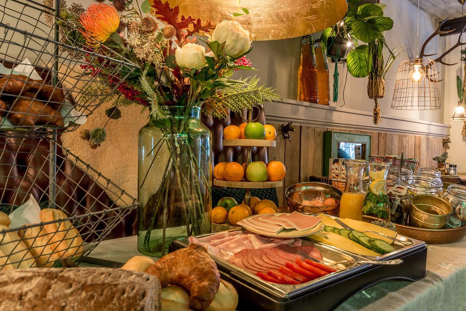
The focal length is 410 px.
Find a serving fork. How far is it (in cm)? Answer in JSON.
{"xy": [338, 263], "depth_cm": 98.4}
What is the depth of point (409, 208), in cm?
147.5
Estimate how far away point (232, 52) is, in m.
1.055
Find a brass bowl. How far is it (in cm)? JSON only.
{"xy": [311, 195], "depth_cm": 173.7}
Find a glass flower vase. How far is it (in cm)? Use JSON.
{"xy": [174, 180], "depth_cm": 117.4}
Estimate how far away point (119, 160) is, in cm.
154.3
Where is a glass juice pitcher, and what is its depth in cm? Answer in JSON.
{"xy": [352, 191], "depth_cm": 145.3}
